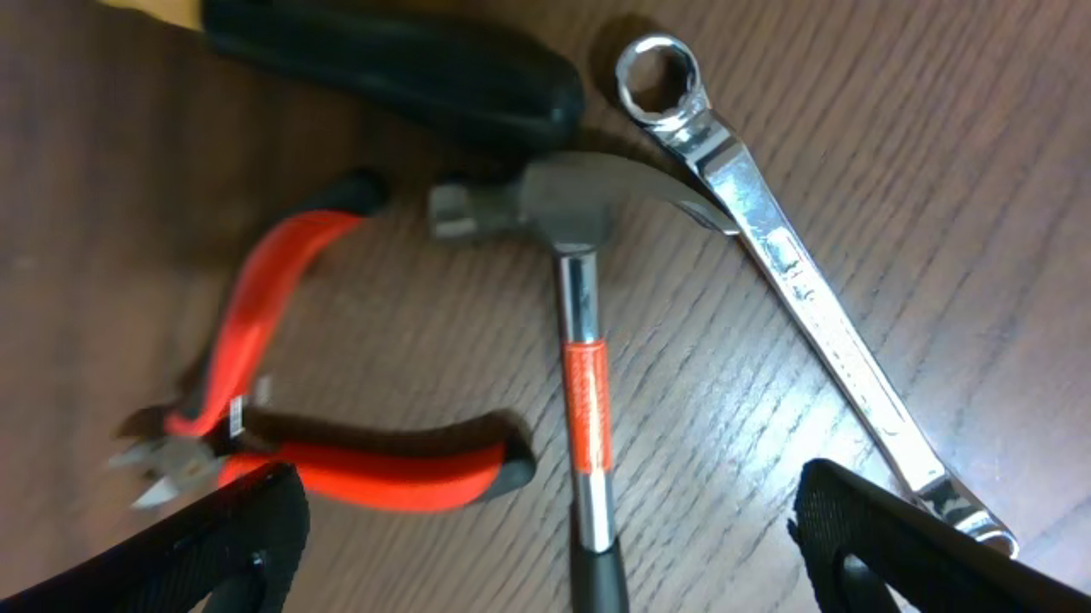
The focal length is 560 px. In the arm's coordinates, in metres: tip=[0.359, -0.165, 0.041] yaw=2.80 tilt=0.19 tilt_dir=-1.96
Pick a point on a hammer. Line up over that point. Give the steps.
Hammer: pixel (551, 205)
Where the gripper would land: (539, 390)
Gap right in the image: about 0.002 m
Gap up in the image: about 0.050 m
Image right, in the arm's axes = (cos(yaw), sin(yaw)) = (cos(2.80), sin(2.80)) = (-0.942, 0.335)
Image up, in the arm's axes = (-sin(yaw), cos(yaw)) = (-0.335, -0.942)
Move = gap right * image right + gap up * image up = 0.002 * (-0.942, 0.335) + 0.050 * (-0.335, -0.942) = (-0.019, -0.046) m
Goal = tip + move = (0.359, -0.165) + (-0.019, -0.046) = (0.340, -0.211) m
Distance to move = sqrt((-0.019)^2 + (-0.046)^2) = 0.050 m
Lined up already (within 0.02 m)? 0.050 >= 0.02, so no
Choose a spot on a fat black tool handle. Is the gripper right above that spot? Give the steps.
Fat black tool handle: pixel (461, 74)
Where the gripper would land: (539, 390)
Gap right in the image: about -0.015 m
Gap up in the image: about 0.075 m
Image right, in the arm's axes = (cos(yaw), sin(yaw)) = (cos(2.80), sin(2.80)) = (-0.942, 0.335)
Image up, in the arm's axes = (-sin(yaw), cos(yaw)) = (-0.335, -0.942)
Move = gap right * image right + gap up * image up = -0.015 * (-0.942, 0.335) + 0.075 * (-0.335, -0.942) = (-0.011, -0.076) m
Goal = tip + move = (0.359, -0.165) + (-0.011, -0.076) = (0.348, -0.241) m
Distance to move = sqrt((-0.011)^2 + (-0.076)^2) = 0.077 m
Lined up (within 0.02 m)? 0.077 >= 0.02, so no
